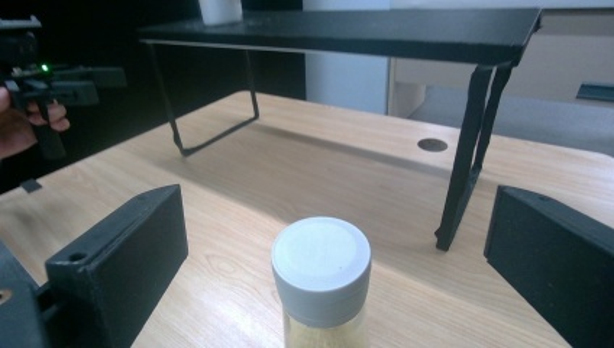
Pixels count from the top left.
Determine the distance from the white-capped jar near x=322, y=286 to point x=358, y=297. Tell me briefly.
It's about 3.2cm.
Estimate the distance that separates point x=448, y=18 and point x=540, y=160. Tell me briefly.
Roughly 34.8cm.
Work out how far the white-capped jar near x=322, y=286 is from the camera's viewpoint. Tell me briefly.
About 19.7cm.
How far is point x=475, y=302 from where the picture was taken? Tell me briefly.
Approximately 34.7cm.
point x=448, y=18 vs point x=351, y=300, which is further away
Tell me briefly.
It's point x=448, y=18.
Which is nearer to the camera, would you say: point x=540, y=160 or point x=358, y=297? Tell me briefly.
Going with point x=358, y=297.
